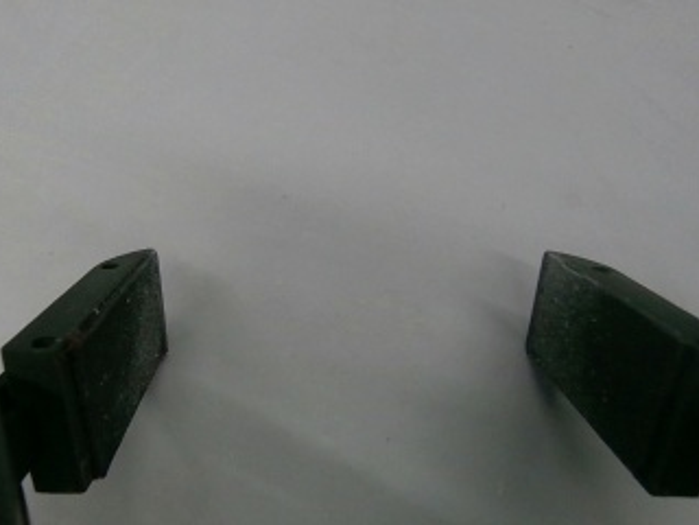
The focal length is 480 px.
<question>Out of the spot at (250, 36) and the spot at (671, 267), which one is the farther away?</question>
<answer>The spot at (250, 36)</answer>
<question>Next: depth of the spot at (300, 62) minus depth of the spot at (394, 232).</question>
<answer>2 cm</answer>
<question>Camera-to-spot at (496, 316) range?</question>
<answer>11 cm</answer>
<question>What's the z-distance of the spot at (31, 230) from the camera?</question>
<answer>11 cm</answer>
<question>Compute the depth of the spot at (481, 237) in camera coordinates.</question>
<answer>12 cm</answer>
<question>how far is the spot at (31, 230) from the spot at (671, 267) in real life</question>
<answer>15 cm</answer>
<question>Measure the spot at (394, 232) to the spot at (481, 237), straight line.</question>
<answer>2 cm</answer>
